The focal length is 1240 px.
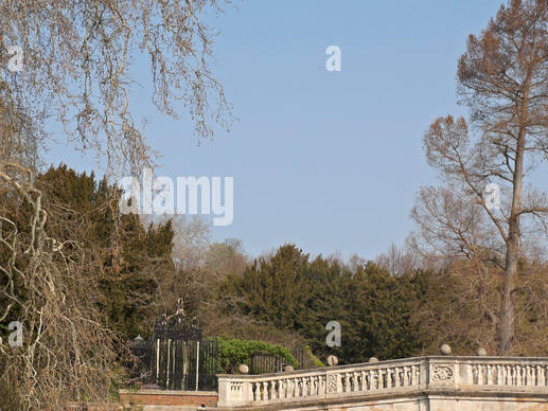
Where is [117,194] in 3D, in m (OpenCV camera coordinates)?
(-3.03, -0.22, 23.87)

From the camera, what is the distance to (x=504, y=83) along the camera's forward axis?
43831 mm

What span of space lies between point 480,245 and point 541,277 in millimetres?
3050

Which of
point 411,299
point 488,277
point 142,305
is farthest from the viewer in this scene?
point 411,299

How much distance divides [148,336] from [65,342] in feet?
37.5

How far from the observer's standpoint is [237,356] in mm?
39145

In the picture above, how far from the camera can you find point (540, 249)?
46828mm

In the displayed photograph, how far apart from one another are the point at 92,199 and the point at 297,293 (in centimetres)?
2577

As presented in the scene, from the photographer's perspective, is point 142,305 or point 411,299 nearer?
point 142,305

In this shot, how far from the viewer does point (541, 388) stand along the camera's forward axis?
3146 centimetres

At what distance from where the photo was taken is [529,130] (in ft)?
142

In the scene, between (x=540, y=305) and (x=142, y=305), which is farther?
(x=540, y=305)

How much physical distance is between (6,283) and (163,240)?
373 inches

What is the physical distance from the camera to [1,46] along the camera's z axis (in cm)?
2278

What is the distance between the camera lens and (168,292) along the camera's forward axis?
4665 cm

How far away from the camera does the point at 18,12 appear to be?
22.6 meters

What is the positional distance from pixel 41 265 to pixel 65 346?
1728 mm

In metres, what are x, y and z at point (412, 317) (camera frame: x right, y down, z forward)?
(5.95, 4.82, 53.94)

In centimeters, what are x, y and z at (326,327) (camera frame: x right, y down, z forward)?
(251, 584, 5938)

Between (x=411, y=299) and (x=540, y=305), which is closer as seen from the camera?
(x=540, y=305)

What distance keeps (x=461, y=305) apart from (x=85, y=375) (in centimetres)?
2612

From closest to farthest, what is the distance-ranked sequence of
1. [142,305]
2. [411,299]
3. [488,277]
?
[142,305] → [488,277] → [411,299]

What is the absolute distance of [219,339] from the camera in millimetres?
41049
